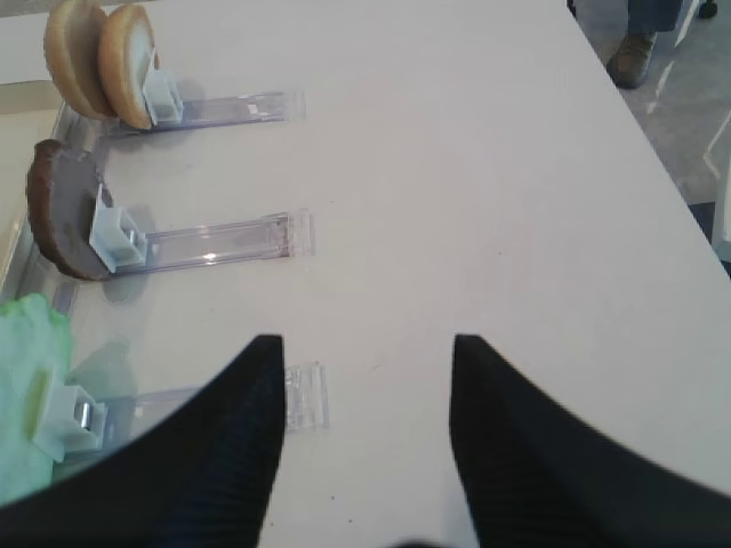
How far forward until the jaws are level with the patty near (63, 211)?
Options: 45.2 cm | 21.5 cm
21.5 cm
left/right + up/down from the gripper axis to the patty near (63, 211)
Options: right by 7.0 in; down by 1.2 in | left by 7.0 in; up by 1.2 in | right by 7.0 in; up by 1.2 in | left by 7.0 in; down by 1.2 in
left by 7.0 in; down by 1.2 in
